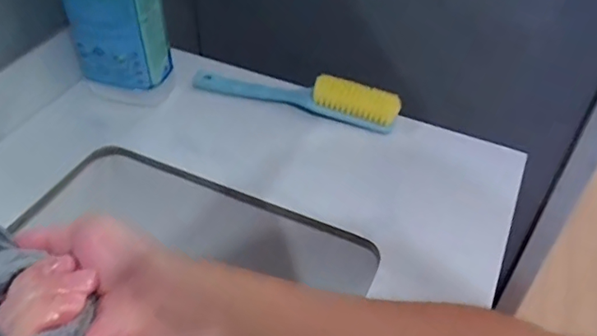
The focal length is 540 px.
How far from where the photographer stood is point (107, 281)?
0.300 m

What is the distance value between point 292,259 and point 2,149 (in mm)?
291

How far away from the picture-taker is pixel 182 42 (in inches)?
33.78

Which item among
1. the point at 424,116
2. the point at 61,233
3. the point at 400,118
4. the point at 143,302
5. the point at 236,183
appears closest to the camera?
the point at 143,302

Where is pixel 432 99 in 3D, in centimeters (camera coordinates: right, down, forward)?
(25.1, -12.8, 101.7)

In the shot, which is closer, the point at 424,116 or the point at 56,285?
the point at 56,285

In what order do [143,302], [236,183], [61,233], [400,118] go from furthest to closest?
[400,118] → [236,183] → [61,233] → [143,302]

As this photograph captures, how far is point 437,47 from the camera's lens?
0.913 m

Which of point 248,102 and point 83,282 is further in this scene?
point 248,102

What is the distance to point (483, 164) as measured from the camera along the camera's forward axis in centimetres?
52.9

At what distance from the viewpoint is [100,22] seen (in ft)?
1.741

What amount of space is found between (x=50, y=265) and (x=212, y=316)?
0.099 metres

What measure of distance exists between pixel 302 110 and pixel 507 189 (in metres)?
0.220

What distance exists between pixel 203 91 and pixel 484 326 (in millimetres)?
394

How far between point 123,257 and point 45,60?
1.055 ft

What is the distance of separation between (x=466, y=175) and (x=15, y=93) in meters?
0.441

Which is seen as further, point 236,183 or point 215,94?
point 215,94

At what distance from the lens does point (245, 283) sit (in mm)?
297

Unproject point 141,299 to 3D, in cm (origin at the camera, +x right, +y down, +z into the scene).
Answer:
(-8.2, 6.8, 28.3)

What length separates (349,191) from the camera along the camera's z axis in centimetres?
51.9

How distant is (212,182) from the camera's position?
0.513m

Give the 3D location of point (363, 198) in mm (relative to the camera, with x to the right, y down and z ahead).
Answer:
(61, 29, 515)

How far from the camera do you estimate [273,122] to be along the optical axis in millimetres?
570
